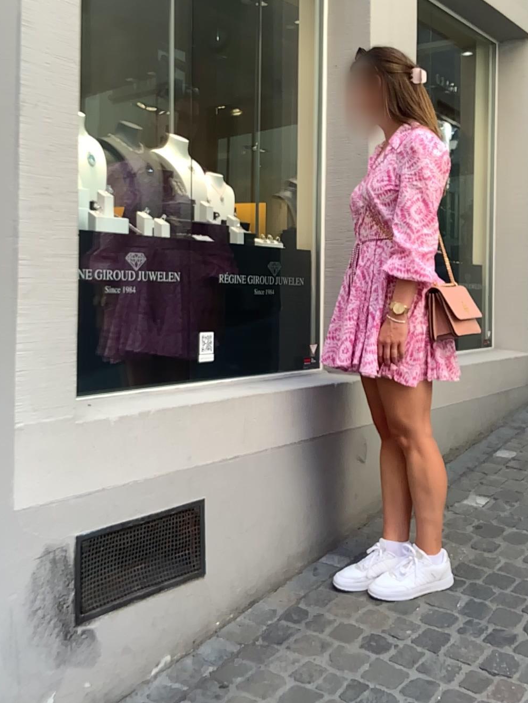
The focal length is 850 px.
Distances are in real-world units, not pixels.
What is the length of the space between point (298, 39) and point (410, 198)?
3.85ft

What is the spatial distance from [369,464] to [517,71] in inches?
106

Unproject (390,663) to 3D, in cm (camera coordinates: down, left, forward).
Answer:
(84, -34, 236)

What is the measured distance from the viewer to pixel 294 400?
2870mm

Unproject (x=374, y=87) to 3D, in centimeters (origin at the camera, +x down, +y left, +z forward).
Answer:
(-84, -35, 265)

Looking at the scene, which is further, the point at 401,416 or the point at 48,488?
the point at 401,416

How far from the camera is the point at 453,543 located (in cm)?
302

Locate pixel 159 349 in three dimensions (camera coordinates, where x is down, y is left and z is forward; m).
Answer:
(-0.01, 0.32, 2.68)

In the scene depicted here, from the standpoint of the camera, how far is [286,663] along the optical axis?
238 cm

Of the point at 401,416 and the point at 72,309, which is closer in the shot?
the point at 72,309

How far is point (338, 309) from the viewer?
2701mm

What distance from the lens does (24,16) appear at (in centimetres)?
189

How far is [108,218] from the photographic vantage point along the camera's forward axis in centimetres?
265

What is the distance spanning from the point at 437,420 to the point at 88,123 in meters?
1.96

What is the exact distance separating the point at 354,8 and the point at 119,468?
202 cm

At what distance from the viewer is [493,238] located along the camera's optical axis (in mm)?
4614

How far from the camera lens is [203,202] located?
314 cm

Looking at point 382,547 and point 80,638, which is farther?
point 382,547

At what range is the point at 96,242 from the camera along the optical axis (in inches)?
103

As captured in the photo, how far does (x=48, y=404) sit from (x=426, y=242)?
46.3 inches

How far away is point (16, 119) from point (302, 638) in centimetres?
160
